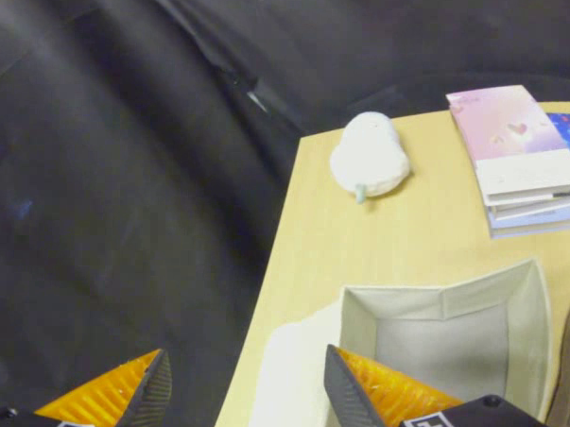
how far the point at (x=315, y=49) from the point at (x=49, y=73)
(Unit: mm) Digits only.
560
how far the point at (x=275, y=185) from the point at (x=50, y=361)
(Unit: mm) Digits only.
680
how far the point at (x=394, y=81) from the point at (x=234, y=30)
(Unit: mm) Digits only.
403
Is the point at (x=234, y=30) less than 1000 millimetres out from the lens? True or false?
true
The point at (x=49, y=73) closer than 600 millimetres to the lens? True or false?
true
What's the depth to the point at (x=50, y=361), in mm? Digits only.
321
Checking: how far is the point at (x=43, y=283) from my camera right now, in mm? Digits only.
342
